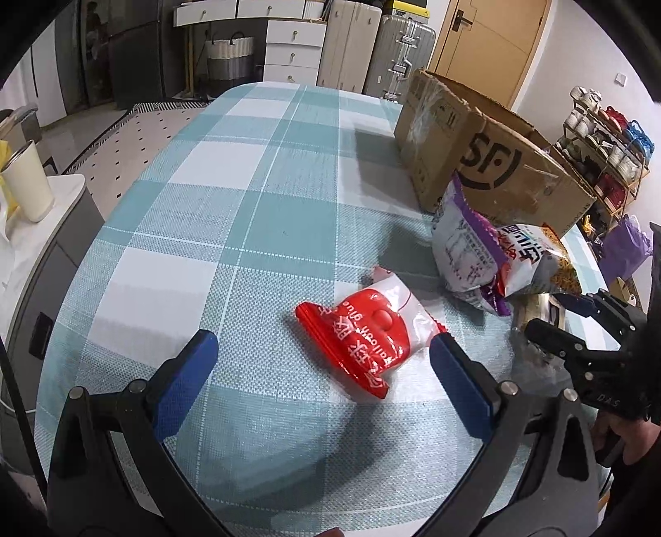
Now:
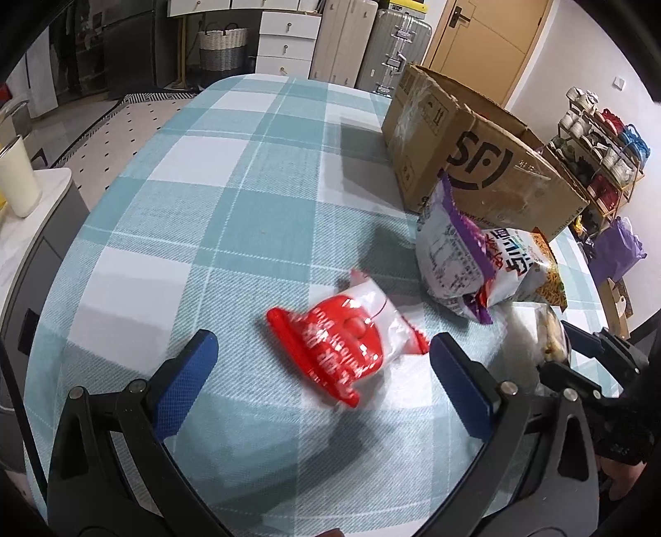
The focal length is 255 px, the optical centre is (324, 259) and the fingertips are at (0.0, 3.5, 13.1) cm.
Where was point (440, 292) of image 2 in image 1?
[458, 285]
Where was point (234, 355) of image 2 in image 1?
[261, 351]
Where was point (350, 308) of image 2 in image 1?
[377, 301]
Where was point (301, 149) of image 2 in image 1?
[319, 154]
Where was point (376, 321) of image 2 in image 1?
[402, 313]
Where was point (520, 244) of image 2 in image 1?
[531, 236]
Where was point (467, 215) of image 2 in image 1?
[480, 213]
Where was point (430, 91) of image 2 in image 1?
[441, 96]
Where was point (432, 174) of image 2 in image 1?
[446, 175]
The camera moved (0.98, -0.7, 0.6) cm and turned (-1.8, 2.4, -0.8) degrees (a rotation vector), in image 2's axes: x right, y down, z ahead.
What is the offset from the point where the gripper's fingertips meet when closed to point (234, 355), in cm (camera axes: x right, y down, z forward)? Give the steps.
Match in image 1: (261, 351)
Lens distortion: too large to triangulate
Depth by eye ≈ 13.7 cm
Right of the camera ≈ -5.4 cm
Down from the camera ≈ 5.7 cm
From the fingertips = (right, down, depth) − fingertips = (-5.4, 5.7, 13.7) − (0.0, 3.5, 13.1) = (-5.4, 2.2, 0.6) cm
If I closed now, would that point be between the fingertips? no
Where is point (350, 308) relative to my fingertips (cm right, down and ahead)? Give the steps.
Match in image 1: (377, 301)
Lens distortion: too large to triangulate
Depth by eye ≈ 13.8 cm
Right of the camera = (x − centre x) × depth / focal length = (350 − 324) × 13.8 / 255 = 1.4 cm
Down from the camera = (y − centre y) × depth / focal length = (308 − 259) × 13.8 / 255 = 2.7 cm
From the fingertips = (right, down, depth) − fingertips = (1.4, 2.7, 13.8) − (0.0, 3.5, 13.1) = (1.4, -0.8, 0.7) cm
If I closed now, would that point be between the fingertips? maybe
